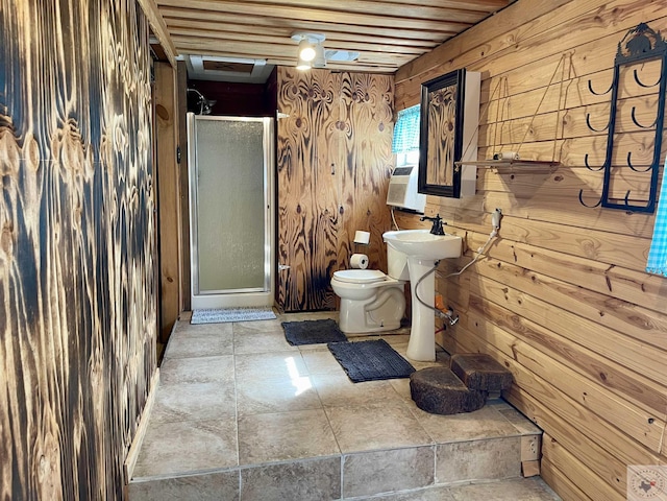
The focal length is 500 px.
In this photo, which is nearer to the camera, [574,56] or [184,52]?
[574,56]

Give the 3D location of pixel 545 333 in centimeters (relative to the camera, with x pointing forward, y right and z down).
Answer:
(229, 97, 38)

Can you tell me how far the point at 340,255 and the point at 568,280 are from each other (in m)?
2.50

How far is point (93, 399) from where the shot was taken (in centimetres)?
152

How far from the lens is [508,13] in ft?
8.58

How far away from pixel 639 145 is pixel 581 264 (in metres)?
0.52

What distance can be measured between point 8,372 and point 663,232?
169 centimetres

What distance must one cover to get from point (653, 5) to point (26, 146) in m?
1.97

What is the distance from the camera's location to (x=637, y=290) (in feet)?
5.83

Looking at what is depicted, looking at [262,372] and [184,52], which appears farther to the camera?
[184,52]

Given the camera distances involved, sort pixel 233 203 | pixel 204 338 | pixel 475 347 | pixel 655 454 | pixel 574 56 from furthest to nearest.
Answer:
pixel 233 203 > pixel 204 338 > pixel 475 347 > pixel 574 56 > pixel 655 454

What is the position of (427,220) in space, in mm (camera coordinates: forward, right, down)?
(3504, 661, -208)

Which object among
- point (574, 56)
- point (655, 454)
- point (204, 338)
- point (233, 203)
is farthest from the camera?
point (233, 203)

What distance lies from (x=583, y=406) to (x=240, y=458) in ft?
4.73

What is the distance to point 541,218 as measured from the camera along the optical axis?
7.61 feet

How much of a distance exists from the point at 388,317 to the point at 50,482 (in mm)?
2892

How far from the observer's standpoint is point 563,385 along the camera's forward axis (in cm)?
218

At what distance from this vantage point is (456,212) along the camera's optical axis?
3209mm

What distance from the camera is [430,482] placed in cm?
228

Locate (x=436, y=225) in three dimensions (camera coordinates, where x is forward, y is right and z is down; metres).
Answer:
(3.15, 0.65, -0.15)

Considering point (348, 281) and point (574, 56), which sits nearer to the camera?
point (574, 56)

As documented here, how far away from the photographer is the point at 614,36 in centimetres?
190

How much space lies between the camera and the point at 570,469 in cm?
214
